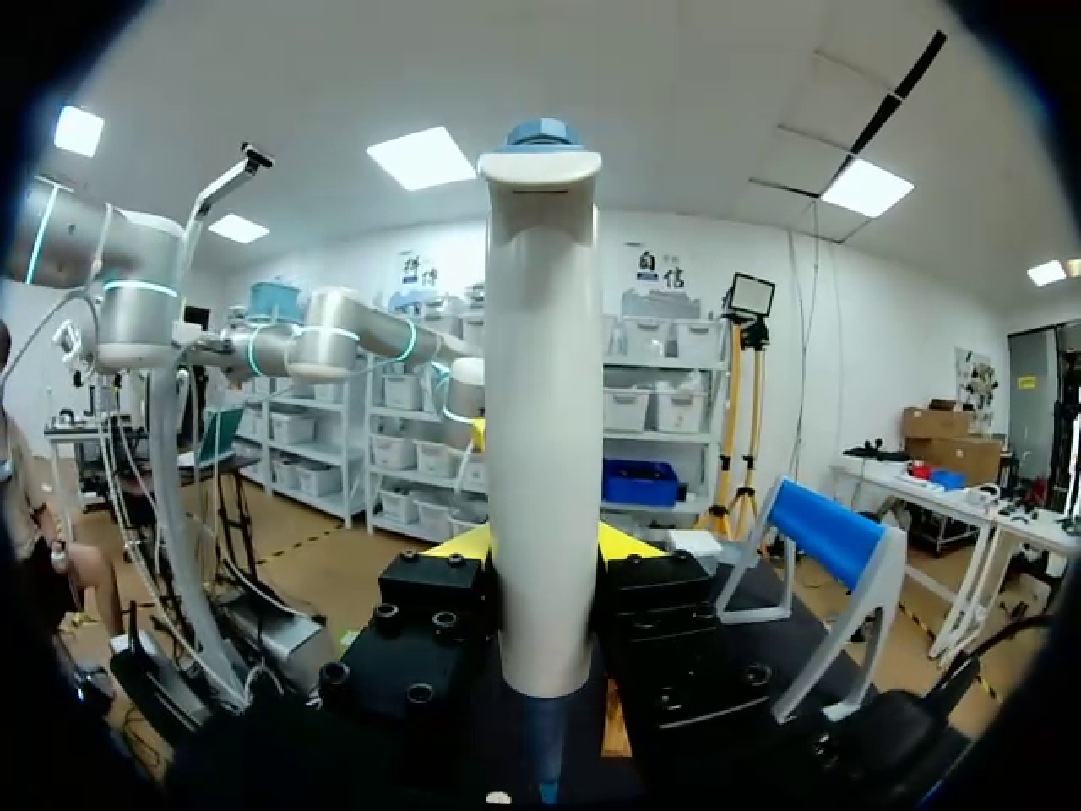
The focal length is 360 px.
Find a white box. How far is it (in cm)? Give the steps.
Pixel: (625, 404)
Opposite edges: (625, 429), (628, 389)
Apparent span = sqrt((628 - 625)**2 + (429 - 389)**2) = 40 px
Real span ~ 22.6 cm
Distance from the camera = focal length * real span / apparent span = 360 * 22.6 / 40 = 203.4 cm
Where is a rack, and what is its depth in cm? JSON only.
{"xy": [331, 418], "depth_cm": 297.5}
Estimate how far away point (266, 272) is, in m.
3.31
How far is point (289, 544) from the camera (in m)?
1.81
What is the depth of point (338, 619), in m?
1.25
